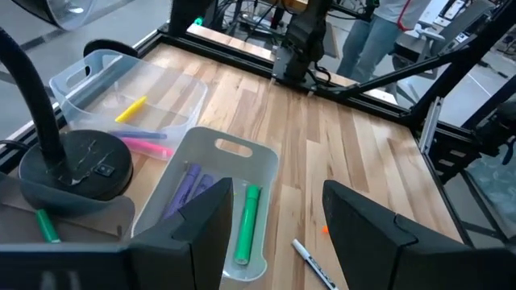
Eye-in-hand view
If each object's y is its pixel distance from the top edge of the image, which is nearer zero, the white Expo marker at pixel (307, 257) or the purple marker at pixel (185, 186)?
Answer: The purple marker.
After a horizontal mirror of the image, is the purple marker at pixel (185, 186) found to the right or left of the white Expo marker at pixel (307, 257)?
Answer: Right.
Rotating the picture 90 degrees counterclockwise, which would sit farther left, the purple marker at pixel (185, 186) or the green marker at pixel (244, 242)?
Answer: The purple marker.
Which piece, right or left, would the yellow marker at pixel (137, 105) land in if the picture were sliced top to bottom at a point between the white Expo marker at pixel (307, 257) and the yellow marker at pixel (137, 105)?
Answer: Left.
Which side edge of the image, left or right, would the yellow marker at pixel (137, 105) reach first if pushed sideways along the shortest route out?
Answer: Left.
